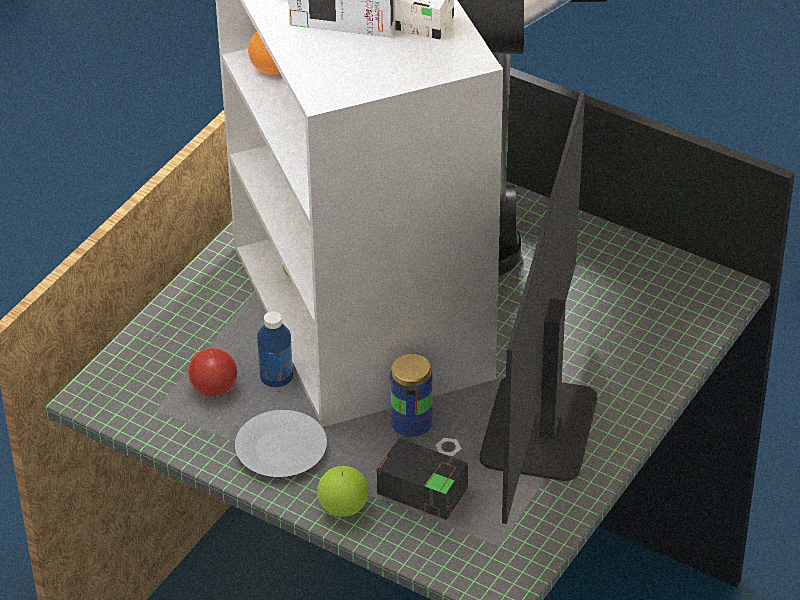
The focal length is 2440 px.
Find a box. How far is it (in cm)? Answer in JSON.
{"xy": [422, 478], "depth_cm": 397.0}
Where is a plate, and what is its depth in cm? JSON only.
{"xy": [280, 443], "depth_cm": 410.8}
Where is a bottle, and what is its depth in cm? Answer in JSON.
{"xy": [274, 351], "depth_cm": 415.1}
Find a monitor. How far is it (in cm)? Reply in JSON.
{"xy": [535, 352], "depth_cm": 387.8}
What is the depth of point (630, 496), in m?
4.967
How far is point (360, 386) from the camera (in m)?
4.108
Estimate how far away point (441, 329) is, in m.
4.088
